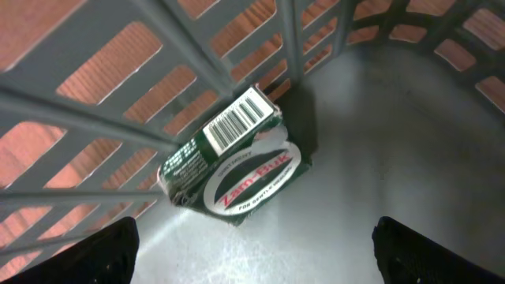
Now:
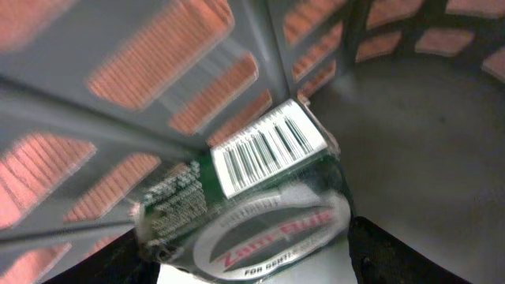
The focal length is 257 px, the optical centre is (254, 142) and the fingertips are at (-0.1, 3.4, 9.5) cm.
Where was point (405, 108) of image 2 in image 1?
[381, 83]
